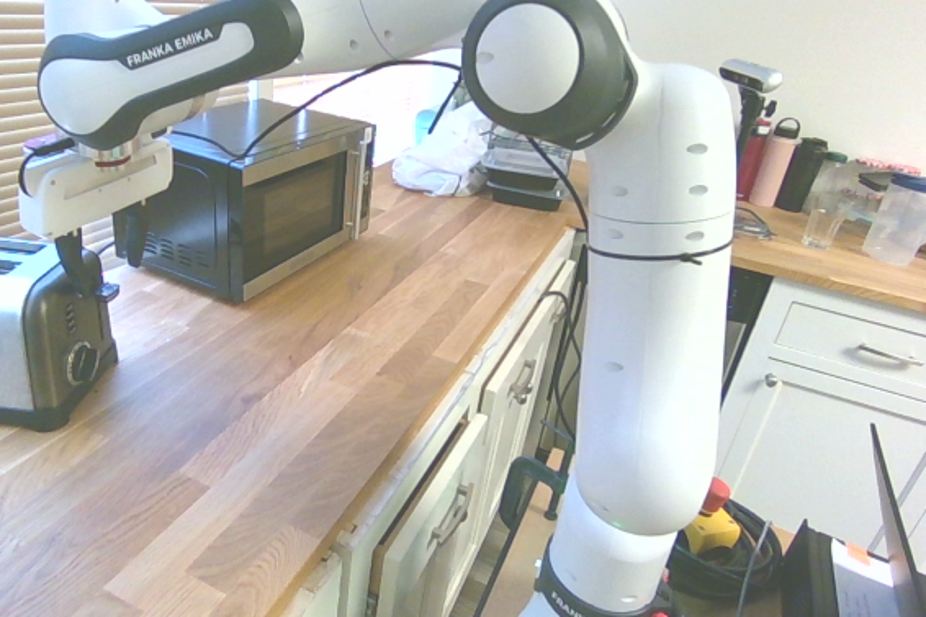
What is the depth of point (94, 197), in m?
0.719
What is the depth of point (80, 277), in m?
0.754
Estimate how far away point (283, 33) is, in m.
0.497
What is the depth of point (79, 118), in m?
0.552
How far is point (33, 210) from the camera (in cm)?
66.4
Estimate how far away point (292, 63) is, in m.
0.518
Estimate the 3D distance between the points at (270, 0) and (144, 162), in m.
0.365
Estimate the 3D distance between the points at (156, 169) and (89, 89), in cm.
26.5
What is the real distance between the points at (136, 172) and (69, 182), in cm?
9.6
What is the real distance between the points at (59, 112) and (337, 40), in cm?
25.0
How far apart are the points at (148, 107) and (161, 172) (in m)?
0.280
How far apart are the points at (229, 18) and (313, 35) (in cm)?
6.4
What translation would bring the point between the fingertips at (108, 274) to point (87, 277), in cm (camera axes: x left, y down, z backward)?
0.3, 0.5, 4.8
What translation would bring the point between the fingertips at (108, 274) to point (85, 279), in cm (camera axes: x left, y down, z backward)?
0.4, 0.6, 5.0
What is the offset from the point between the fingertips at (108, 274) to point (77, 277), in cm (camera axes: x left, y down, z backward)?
1.2, 0.5, 5.5
